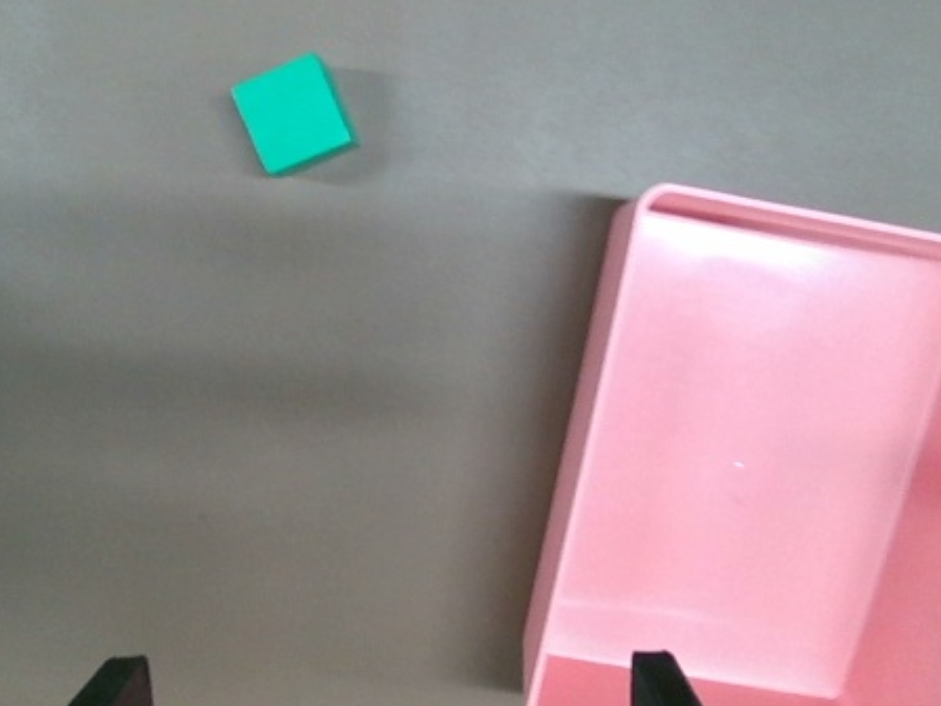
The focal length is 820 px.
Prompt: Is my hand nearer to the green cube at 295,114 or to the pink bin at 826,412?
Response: The green cube

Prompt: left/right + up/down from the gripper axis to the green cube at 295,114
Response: 0.065 m left / 0.161 m up

